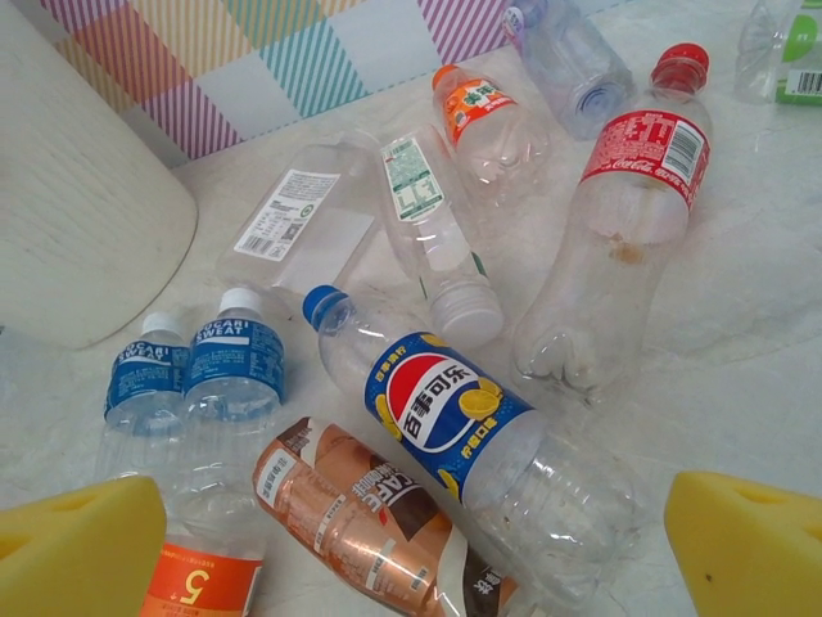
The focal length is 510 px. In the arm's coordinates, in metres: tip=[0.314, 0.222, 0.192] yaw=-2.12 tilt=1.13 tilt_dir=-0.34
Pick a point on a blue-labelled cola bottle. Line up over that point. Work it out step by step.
Blue-labelled cola bottle: pixel (445, 411)
Going straight down, the gripper lands at: (557, 590)
Gap right in the image ≈ -0.035 m
Gap up in the image ≈ 0.074 m
Image right, in the arm's axes = (cos(yaw), sin(yaw)) = (cos(-2.12), sin(-2.12)) = (-0.522, -0.853)
Image up, in the arm's axes = (-sin(yaw), cos(yaw)) = (0.853, -0.522)
Move = gap right * image right + gap up * image up = -0.035 * (-0.522, -0.853) + 0.074 * (0.853, -0.522) = (0.081, -0.009) m
Goal = tip + move = (0.314, 0.222) + (0.081, -0.009) = (0.395, 0.213) m
Distance to move = sqrt(0.081^2 + (-0.009)^2) = 0.081 m
Already lined up (within 0.02 m)? 0.081 >= 0.02, so no
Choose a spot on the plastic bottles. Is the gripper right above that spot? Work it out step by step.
Plastic bottles: pixel (432, 226)
Going straight down, the gripper lands at: (557, 590)
Gap right in the image ≈ -0.038 m
Gap up in the image ≈ 0.197 m
Image right, in the arm's axes = (cos(yaw), sin(yaw)) = (cos(-2.12), sin(-2.12)) = (-0.522, -0.853)
Image up, in the arm's axes = (-sin(yaw), cos(yaw)) = (0.853, -0.522)
Move = gap right * image right + gap up * image up = -0.038 * (-0.522, -0.853) + 0.197 * (0.853, -0.522) = (0.188, -0.070) m
Goal = tip + move = (0.314, 0.222) + (0.188, -0.070) = (0.502, 0.152) m
Distance to move = sqrt(0.188^2 + (-0.070)^2) = 0.201 m
Lined up (within 0.02 m)? 0.201 >= 0.02, so no
